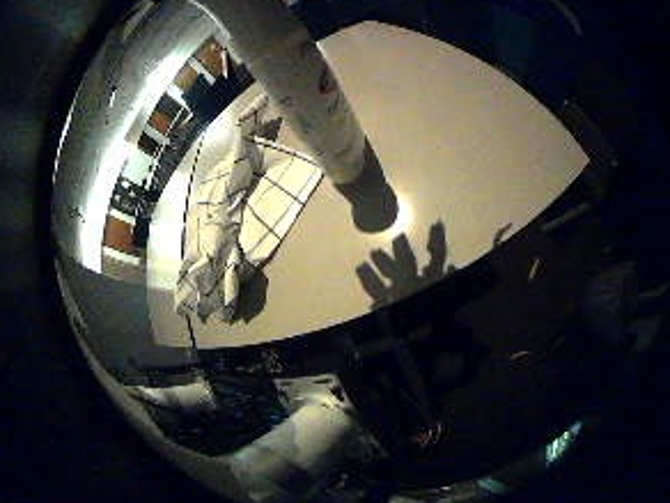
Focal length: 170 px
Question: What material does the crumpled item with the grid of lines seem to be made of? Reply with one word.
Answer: Fabric

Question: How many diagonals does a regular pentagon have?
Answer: A regular pentagon has five diagonals.

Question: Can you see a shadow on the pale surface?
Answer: Yes, there is a dark shadow with finger-like shapes near the lower edge of the surface.

Question: whether the point at pixel (320, 106) is farther from the viewer than pixel (404, 249)
Answer: No.

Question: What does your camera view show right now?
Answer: A strongly curved view shows a pale tabletop with a crumpled checked cloth on it, a thick cylindrical object reaching in from the top, and dark surroundings.

Question: distance between the point at pixel (320, 106) and the pale table at pixel (471, 132)? (in centimeters) Roughly is fine. Use a full sentence.
Answer: The estimated distance from the pale table at pixel (471, 132) to the point at pixel (320, 106) is 18 cm.

